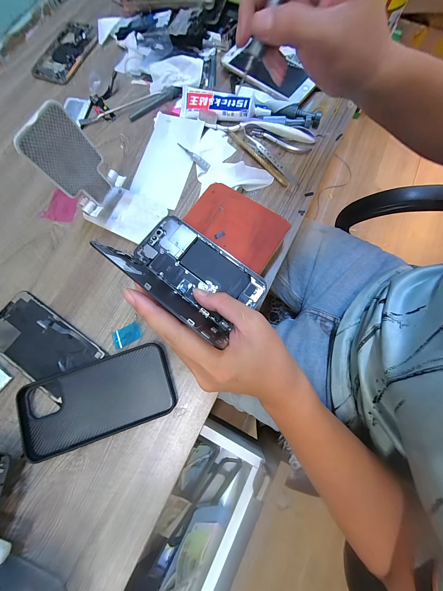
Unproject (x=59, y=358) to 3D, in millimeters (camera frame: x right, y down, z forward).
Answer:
(-194, 75, 269)

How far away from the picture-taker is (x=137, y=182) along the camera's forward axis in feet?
1.09

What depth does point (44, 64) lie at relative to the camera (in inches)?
15.77

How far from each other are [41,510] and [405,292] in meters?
0.51

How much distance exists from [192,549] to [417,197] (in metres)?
0.76

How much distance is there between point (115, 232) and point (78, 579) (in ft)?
1.22

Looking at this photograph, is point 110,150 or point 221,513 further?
point 221,513

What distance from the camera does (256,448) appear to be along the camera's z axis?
0.42m

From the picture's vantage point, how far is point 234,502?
1.416 feet

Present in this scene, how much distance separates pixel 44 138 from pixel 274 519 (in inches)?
49.88

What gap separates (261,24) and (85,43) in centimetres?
42.0

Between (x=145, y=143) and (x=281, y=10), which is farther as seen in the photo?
(x=145, y=143)

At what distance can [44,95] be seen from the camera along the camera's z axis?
393 mm

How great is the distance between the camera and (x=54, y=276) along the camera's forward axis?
0.30 meters

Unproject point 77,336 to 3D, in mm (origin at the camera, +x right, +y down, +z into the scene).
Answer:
(-177, 50, 276)

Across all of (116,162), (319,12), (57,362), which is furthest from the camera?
(116,162)

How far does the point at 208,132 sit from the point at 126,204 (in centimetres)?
17.2

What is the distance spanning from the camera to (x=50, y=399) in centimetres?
25.8

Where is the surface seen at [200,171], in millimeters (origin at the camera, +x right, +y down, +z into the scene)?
(-30, -182, 331)

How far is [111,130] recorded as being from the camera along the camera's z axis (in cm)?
36.1

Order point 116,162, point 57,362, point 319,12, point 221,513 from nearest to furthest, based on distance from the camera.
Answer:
point 319,12
point 57,362
point 116,162
point 221,513

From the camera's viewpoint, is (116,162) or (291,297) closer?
(116,162)

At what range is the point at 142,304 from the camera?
0.18m
